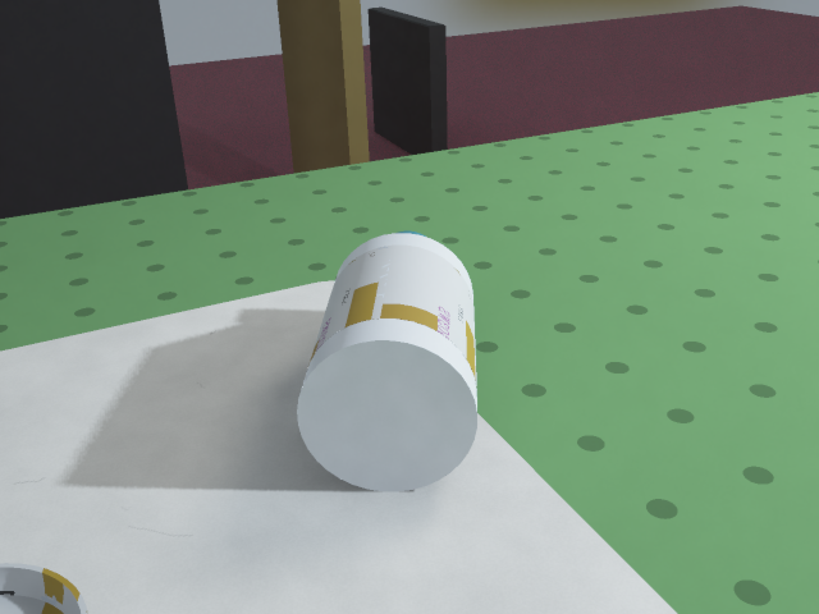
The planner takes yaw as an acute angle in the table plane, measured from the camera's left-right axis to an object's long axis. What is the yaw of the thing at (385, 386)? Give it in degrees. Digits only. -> 87
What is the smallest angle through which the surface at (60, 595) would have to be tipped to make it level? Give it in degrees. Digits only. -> 73
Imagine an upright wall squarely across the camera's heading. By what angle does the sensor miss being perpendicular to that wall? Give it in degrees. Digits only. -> 64
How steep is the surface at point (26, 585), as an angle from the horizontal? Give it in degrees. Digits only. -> 69
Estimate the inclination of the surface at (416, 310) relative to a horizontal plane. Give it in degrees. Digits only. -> 19
